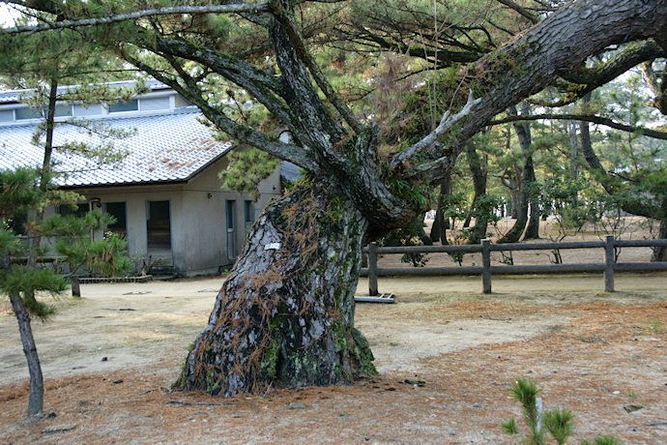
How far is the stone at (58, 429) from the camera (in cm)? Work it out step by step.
Edges: (41, 430), (75, 427)
Real span ≈ 24.0 cm
Apparent span = √((75 - 41)² + (430 - 427)²) = 34 px
Focal length ≈ 540 px
Distance = focal length × real span / apparent span = 540 × 24.0 / 34 = 381.2 cm
